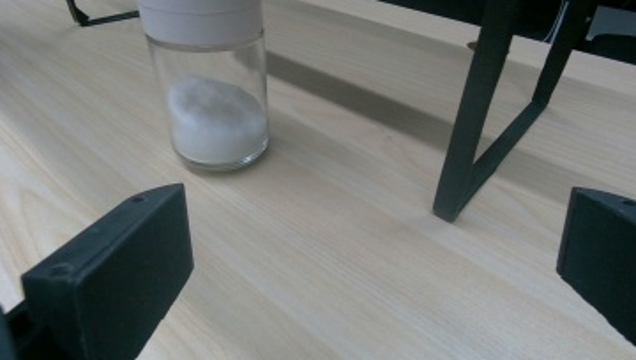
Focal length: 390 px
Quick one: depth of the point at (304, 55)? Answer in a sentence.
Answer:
Measured from the camera, the point at (304, 55) is 51.3cm away.
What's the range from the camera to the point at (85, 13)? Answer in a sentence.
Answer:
The range from the camera to the point at (85, 13) is 61.8cm.
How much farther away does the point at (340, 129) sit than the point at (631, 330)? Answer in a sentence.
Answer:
Along the depth axis, the point at (340, 129) lies beyond the point at (631, 330) by 28.7cm.
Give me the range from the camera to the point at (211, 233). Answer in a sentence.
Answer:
Along the camera's viewing axis, the point at (211, 233) is 25.0cm out.
